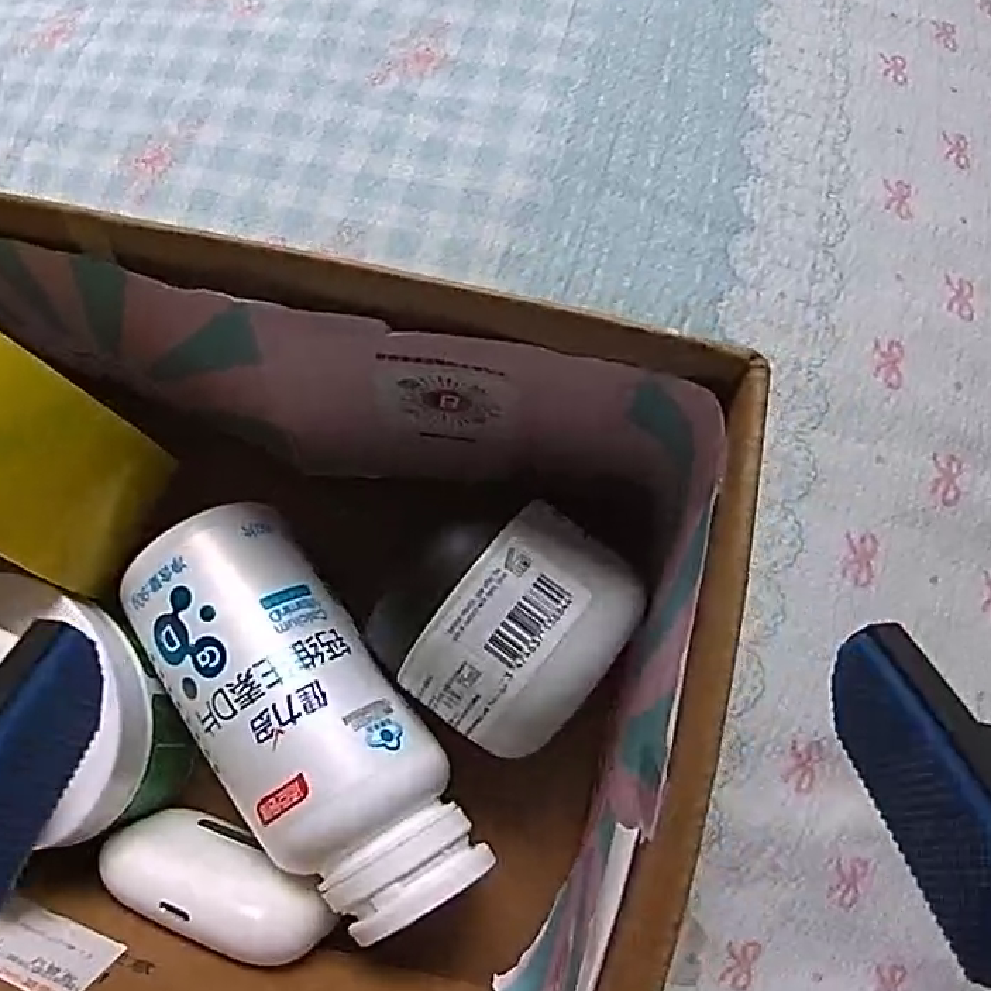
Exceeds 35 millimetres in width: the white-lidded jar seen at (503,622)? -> yes
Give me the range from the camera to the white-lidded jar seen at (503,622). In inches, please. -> It's roughly 6.9 inches from the lens.
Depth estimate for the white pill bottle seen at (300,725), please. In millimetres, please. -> The white pill bottle seen at (300,725) sits about 171 millimetres away.
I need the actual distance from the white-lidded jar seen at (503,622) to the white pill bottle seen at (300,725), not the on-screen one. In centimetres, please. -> It comes to 4.9 centimetres.
